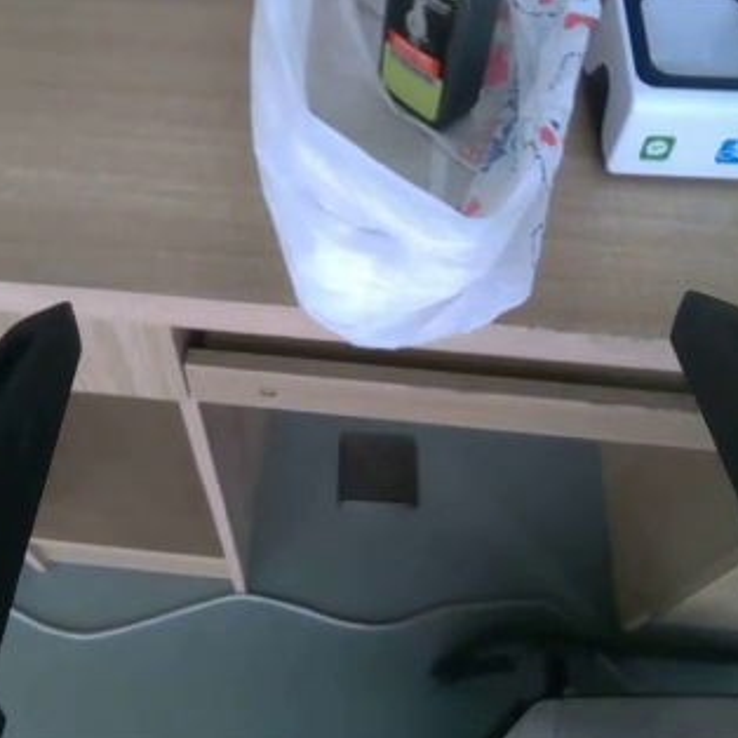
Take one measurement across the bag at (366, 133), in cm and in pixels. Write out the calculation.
Real size ~ 14.1 cm
Edge pixels: (255, 133), (562, 133)
Size in pixels = 562 - 255 = 307 px
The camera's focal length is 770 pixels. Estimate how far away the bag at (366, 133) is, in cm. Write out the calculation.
Distance = focal length * real size / size in pixels = 770 * 14.1 / 307 = 35.4 cm
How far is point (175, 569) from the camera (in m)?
1.026
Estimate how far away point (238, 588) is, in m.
1.015
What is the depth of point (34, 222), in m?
0.449
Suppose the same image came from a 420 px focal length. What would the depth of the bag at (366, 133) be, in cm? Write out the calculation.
Distance = focal length * real size / size in pixels = 420 * 14.1 / 307 = 19.3 cm
